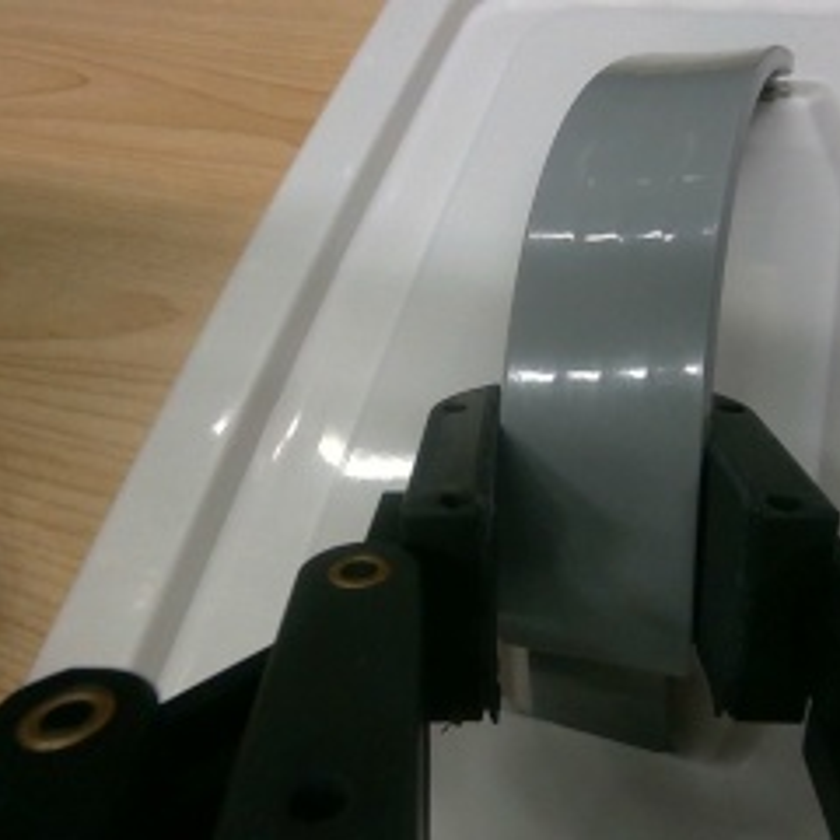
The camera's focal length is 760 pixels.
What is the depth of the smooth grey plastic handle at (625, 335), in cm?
9.5
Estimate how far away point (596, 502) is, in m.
0.084
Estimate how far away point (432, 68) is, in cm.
18.2
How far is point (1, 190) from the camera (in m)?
0.185
